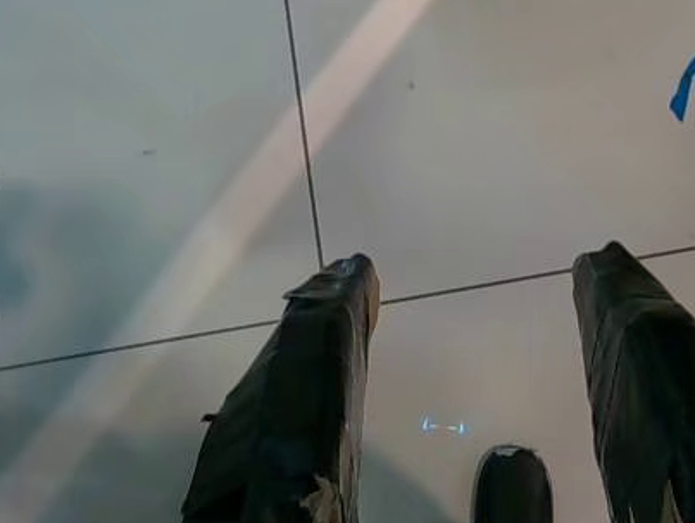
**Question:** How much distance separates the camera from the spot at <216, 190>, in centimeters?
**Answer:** 76.9 cm

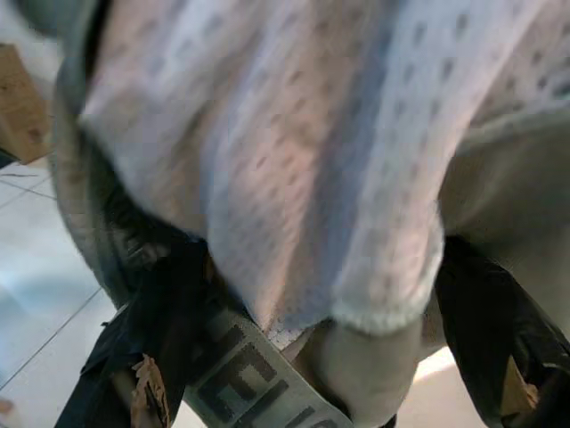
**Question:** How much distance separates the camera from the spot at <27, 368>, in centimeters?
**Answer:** 84.8 cm

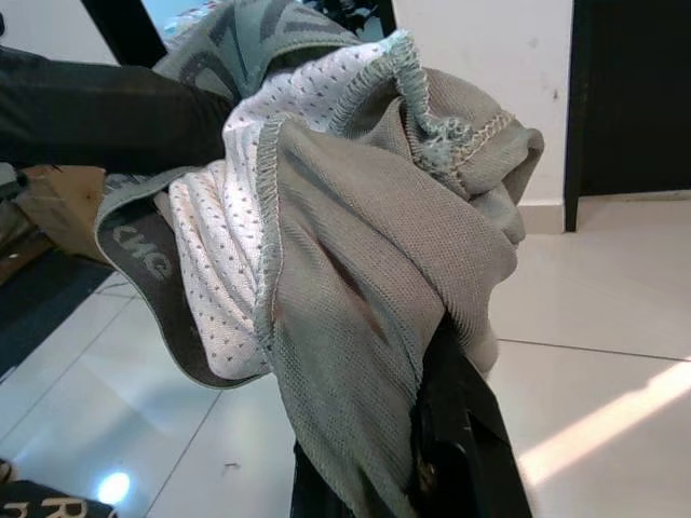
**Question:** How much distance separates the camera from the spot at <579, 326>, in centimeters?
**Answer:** 86.3 cm

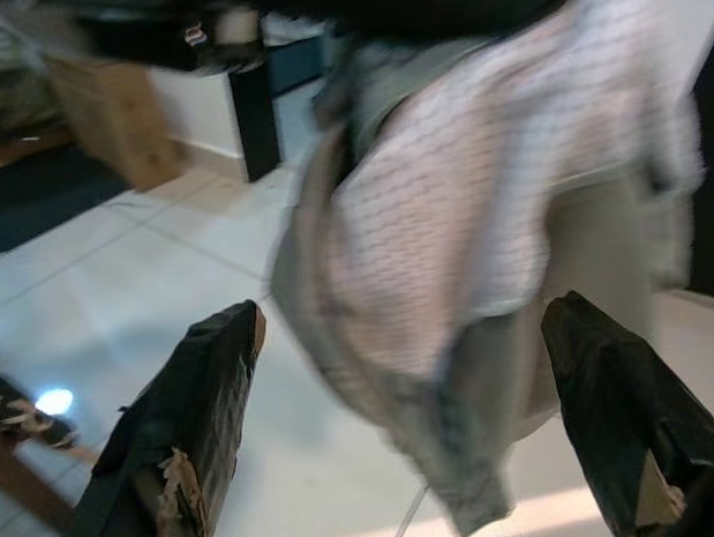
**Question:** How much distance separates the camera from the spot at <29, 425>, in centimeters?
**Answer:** 64.7 cm

